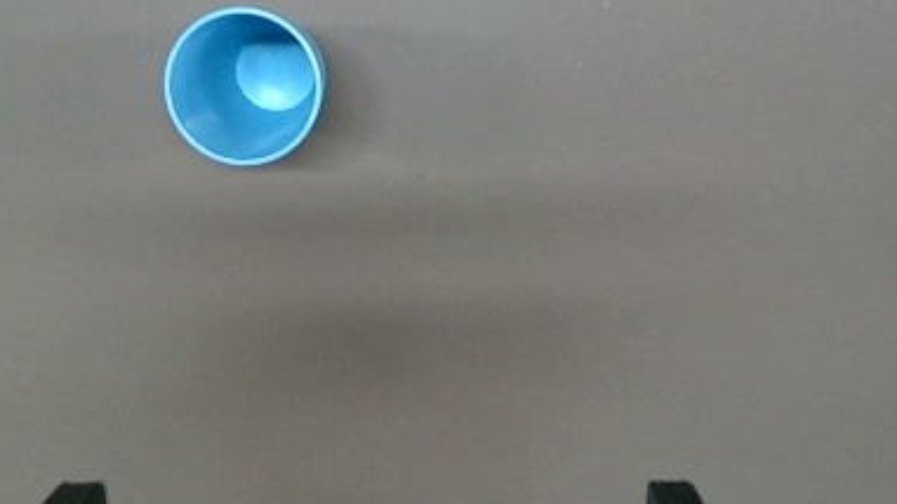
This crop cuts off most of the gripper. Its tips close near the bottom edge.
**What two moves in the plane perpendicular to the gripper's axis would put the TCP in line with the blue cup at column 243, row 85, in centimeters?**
You'd move 10.9 cm to the left and 7.0 cm up.

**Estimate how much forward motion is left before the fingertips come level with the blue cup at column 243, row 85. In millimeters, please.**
Still 402 mm.

